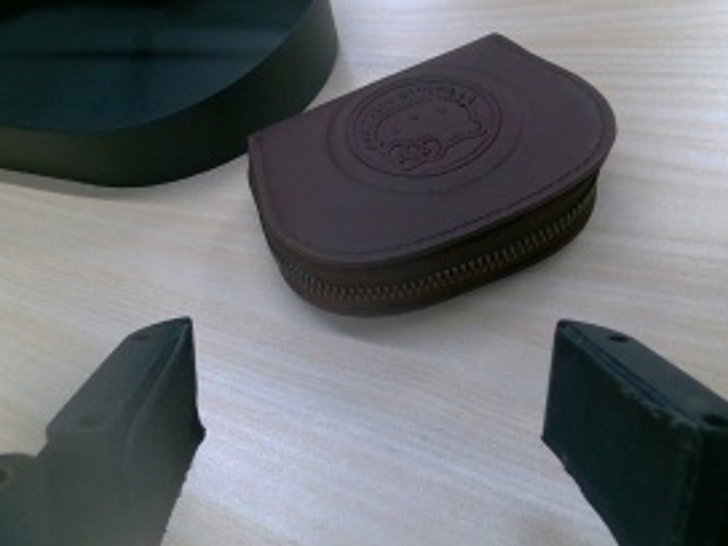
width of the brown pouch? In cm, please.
10.7 cm
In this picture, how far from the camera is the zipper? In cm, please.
16.6 cm
